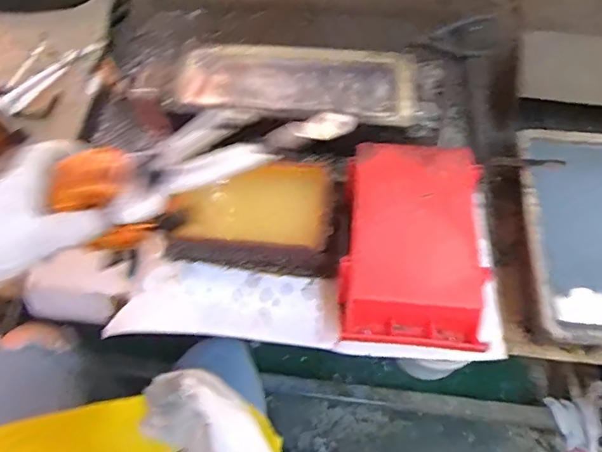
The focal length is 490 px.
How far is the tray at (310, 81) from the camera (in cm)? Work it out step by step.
Edge pixels: (175, 77), (416, 92)
Physical span ≈ 34.5 cm
Span in the image = √((416 − 175)² + (92 − 77)²) = 241 px
Distance from the camera = focal length × physical span ÷ span in the image = 490 × 34.5 ÷ 241 = 70.1 cm
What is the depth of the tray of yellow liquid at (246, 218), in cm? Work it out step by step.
Edge pixels: (171, 204), (351, 219)
Physical span ≈ 23.4 cm
Span in the image = √((351 − 171)² + (219 − 204)²) = 181 px
Distance from the camera = focal length × physical span ÷ span in the image = 490 × 23.4 ÷ 181 = 63.3 cm
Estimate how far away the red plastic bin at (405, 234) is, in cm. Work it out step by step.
Edge pixels: (414, 146), (414, 345)
Physical span ≈ 22.7 cm
Span in the image = 345 − 146 = 199 px
Distance from the camera = focal length × physical span ÷ span in the image = 490 × 22.7 ÷ 199 = 55.9 cm
